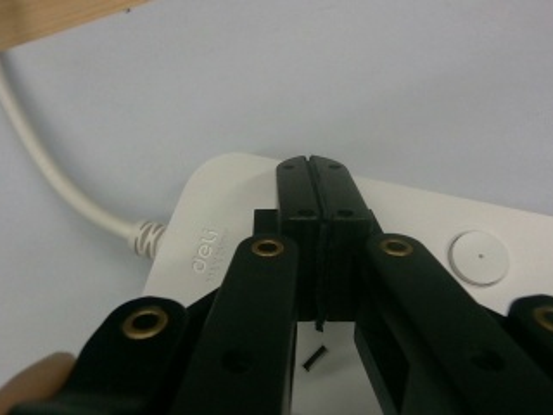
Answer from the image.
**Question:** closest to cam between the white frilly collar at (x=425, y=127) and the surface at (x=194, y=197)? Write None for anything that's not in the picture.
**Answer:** None

**Question:** strip visible?
**Answer:** yes

